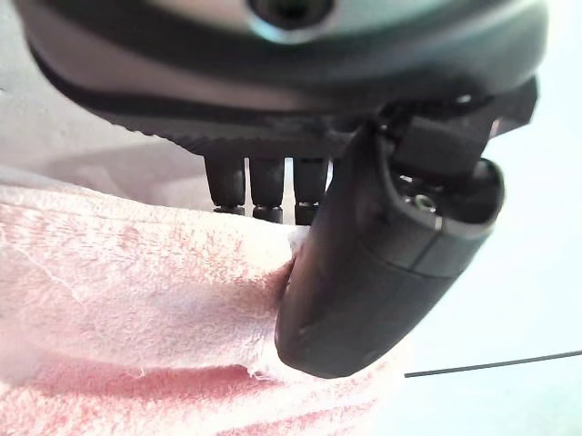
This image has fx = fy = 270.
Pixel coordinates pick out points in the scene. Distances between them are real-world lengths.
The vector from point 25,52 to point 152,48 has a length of 7 in.
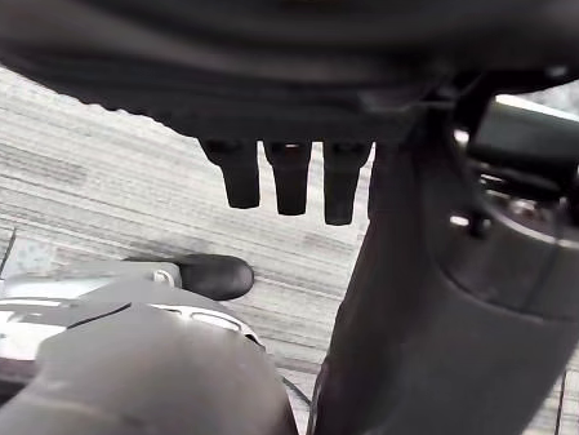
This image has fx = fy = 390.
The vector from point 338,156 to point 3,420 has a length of 4 in.
